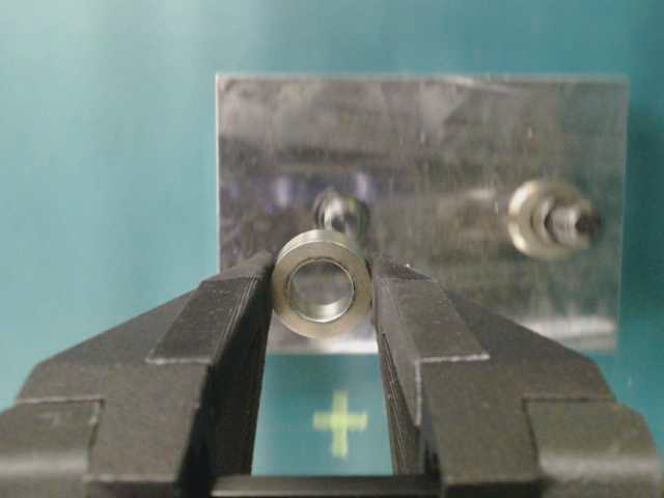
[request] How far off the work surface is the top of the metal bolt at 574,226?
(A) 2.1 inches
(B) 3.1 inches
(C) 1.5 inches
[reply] B
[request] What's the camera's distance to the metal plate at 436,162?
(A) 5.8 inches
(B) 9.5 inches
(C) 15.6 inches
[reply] B
